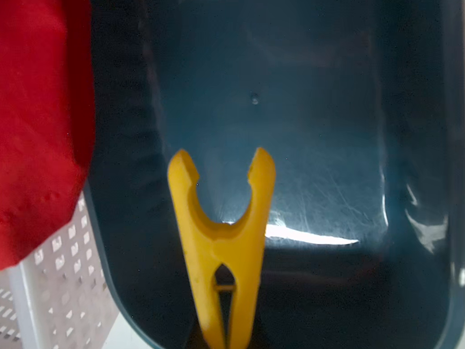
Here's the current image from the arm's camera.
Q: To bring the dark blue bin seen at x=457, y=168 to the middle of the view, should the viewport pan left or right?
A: Right
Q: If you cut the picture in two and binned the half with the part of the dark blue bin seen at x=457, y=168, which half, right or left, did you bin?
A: Right
